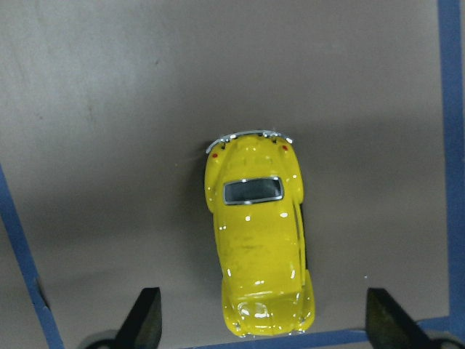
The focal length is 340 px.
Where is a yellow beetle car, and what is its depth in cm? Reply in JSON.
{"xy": [254, 185], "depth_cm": 14.9}
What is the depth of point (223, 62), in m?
0.165
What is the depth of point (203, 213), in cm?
18.5
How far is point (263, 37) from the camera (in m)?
0.162
